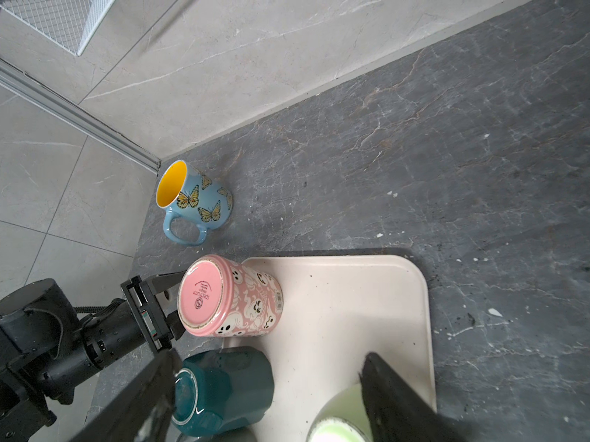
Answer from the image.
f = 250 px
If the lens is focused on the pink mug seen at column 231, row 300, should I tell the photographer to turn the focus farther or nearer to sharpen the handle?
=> farther
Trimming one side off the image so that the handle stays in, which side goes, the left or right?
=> right
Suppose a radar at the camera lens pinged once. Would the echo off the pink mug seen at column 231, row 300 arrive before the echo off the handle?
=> yes
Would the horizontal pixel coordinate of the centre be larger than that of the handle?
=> yes
